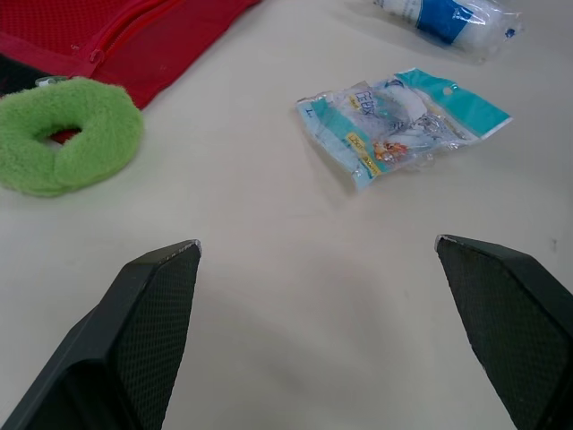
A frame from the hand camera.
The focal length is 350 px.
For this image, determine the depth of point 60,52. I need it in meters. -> 0.191 meters, roughly.
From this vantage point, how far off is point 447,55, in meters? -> Point 447,55 sits about 0.244 meters away.
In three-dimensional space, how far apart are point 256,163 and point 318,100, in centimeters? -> 5.5 centimeters or so.
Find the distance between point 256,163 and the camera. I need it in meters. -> 0.171 meters from the camera.
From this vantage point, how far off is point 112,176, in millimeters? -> 157 millimeters, roughly.
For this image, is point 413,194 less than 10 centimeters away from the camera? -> No
